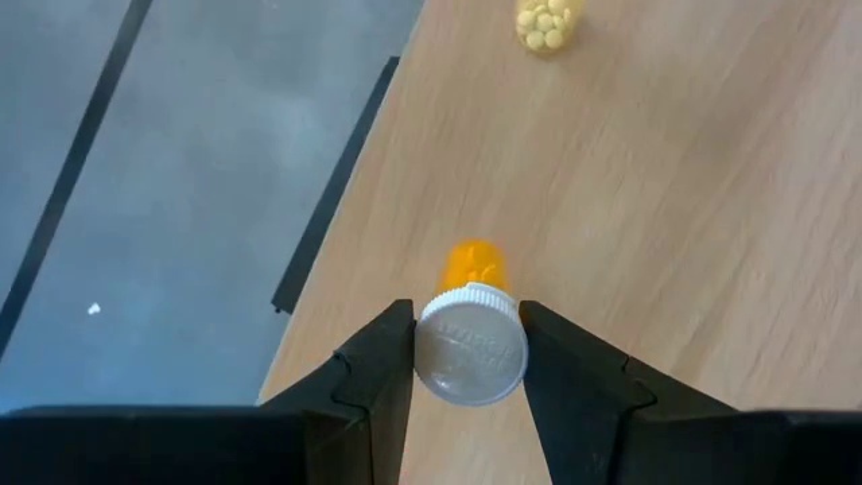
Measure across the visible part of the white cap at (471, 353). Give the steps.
Real size ≈ 2.6 cm
Edges: (471, 283), (471, 404)
Size in the image = 404 − 283 = 121 px
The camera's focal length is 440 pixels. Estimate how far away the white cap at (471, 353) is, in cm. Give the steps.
Distance from the camera = focal length × real size / size in the image = 440 × 2.6 / 121 = 9.5 cm
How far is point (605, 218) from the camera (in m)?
0.154
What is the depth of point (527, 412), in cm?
15.5
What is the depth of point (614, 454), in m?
0.063
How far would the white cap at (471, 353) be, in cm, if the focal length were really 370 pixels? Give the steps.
Distance from the camera = focal length × real size / size in the image = 370 × 2.6 / 121 = 8.0 cm
